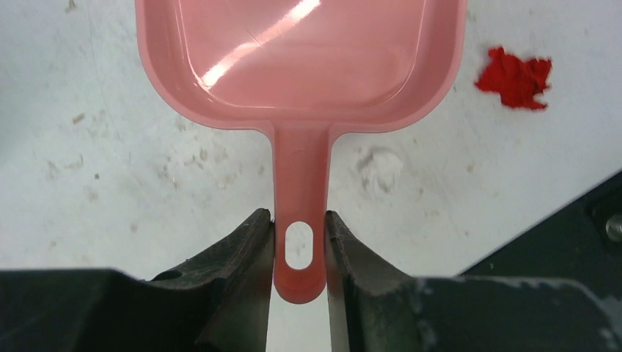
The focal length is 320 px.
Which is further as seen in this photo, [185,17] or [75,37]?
[75,37]

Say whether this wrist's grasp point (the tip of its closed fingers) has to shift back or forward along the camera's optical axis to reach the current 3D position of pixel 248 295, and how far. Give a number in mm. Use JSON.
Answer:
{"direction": "back", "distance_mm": 66}

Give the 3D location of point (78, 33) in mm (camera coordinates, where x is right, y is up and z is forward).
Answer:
(-197, 125, 267)

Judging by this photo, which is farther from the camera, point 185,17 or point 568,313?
point 185,17

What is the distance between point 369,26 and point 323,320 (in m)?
0.297

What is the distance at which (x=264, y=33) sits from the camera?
5.94 inches

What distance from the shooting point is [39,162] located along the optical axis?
286mm

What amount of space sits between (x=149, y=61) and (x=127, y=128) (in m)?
0.189

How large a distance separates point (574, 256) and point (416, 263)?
0.599 feet

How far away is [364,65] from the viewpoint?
0.159 meters

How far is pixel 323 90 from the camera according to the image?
16.1 centimetres

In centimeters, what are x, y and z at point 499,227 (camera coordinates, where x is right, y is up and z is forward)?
(20.3, -5.1, 33.7)

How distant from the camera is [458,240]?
13.26 inches

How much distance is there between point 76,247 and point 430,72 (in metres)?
0.344

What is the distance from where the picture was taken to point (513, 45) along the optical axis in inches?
11.74

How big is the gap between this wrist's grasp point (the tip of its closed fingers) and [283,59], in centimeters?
7.6

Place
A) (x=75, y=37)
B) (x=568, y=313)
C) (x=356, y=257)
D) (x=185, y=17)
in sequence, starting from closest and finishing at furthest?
(x=568, y=313), (x=356, y=257), (x=185, y=17), (x=75, y=37)

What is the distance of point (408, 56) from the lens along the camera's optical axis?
158 mm

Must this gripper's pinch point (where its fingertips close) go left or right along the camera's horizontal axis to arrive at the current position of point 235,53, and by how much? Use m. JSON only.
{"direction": "left", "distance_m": 0.031}

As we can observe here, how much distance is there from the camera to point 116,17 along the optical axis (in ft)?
0.874

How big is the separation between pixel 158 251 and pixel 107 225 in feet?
0.174

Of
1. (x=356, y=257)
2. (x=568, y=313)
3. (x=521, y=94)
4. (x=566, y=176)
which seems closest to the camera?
(x=568, y=313)

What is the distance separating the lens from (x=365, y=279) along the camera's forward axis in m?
0.072

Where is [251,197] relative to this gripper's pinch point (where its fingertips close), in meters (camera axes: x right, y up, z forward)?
(-0.050, 0.000, 0.159)

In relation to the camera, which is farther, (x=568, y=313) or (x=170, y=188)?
(x=170, y=188)

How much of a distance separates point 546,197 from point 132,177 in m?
0.421

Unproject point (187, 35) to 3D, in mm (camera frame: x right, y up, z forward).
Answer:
(-57, 67, 147)
